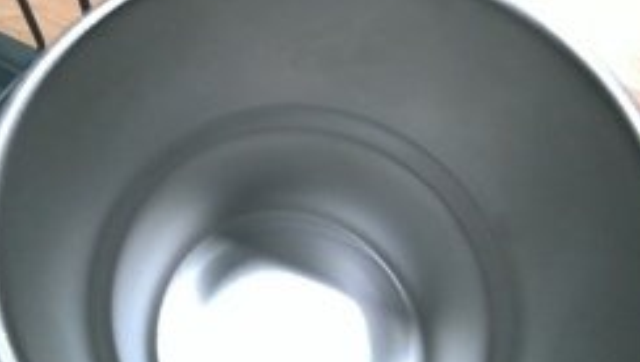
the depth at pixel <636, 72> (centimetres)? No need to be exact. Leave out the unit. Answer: 26
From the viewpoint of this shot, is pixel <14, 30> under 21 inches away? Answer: Yes.
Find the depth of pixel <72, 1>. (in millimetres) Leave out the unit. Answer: 249
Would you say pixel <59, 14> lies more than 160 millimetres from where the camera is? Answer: Yes.
